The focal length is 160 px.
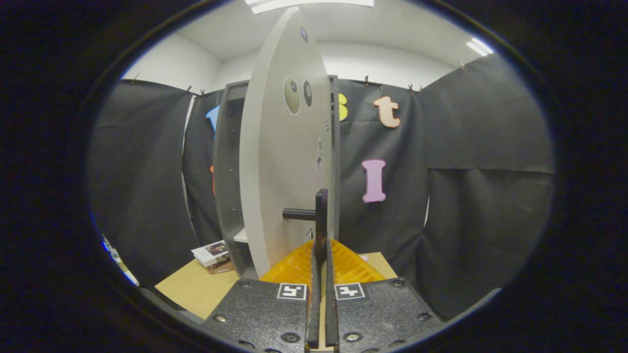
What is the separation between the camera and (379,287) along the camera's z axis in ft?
0.184

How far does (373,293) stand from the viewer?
0.052 meters

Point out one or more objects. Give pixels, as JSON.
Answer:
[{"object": "wooden table", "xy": [196, 289]}, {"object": "grey shoe cabinet", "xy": [226, 176]}, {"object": "short black post", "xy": [298, 214]}, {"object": "black bar handle", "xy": [321, 220]}]
